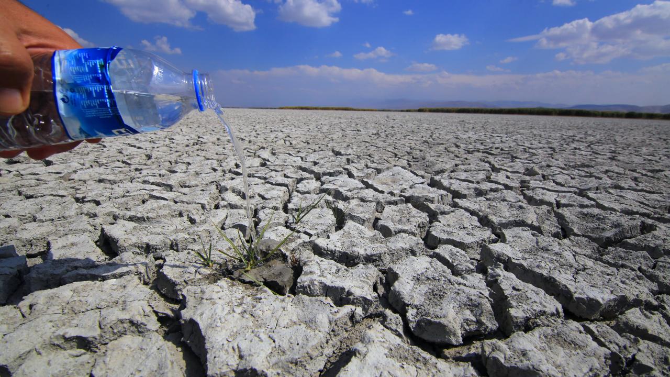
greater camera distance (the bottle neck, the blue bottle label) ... bottle neck
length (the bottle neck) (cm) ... 3
